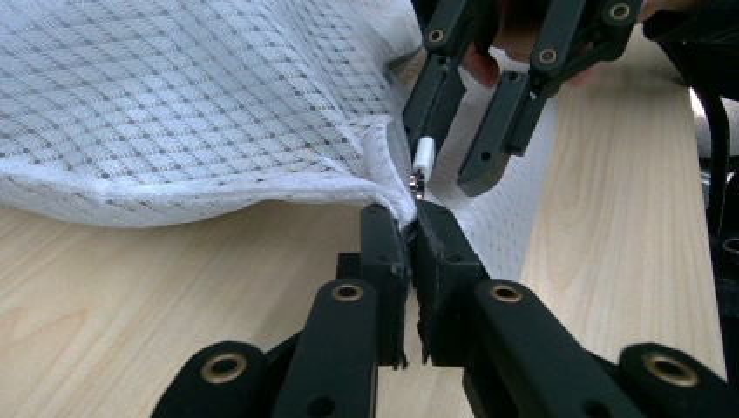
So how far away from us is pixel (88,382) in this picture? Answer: 0.129 metres
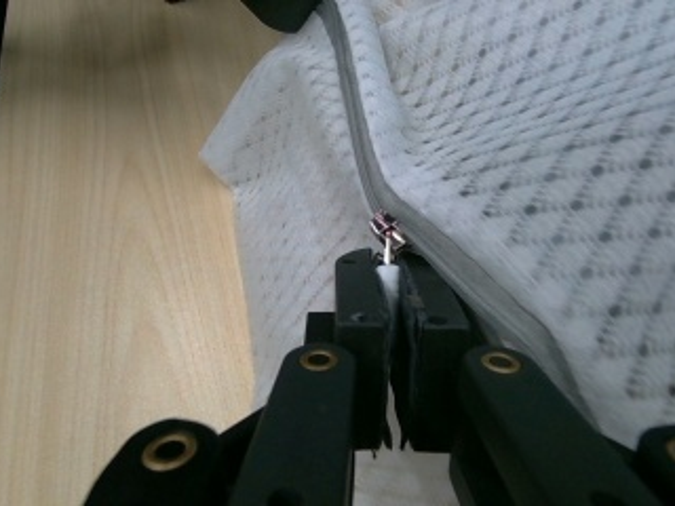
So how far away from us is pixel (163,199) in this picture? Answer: 0.192 metres
